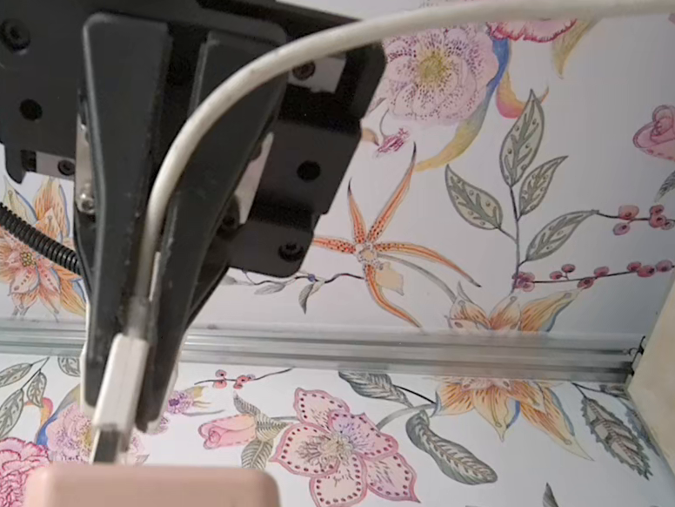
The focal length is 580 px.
Estimate how far from the lens the surface at (272, 271) is.
[1] 44.0 cm
[2] 11.2 cm
[3] 17.7 cm
[4] 27.9 cm
3
Tell me how far it is between the surface at (469, 477) and the surface at (53, 349).
[1] 55.5 cm
[2] 85.4 cm
[3] 131.4 cm
1
Which has more distance from the camera: the surface at (131, 421) or the surface at (660, 139)?
[1] the surface at (131, 421)
[2] the surface at (660, 139)
2
Estimate the camera's range to the surface at (631, 265).
[1] 149.8 cm
[2] 76.6 cm
[3] 39.1 cm
[4] 20.0 cm
2
Is the surface at (616, 484) out past 100 cm from the camera?
[1] No
[2] Yes
1
How much farther than the surface at (469, 477) is the surface at (53, 349) from the camera?
[1] 4.8 cm
[2] 21.4 cm
[3] 10.2 cm
3
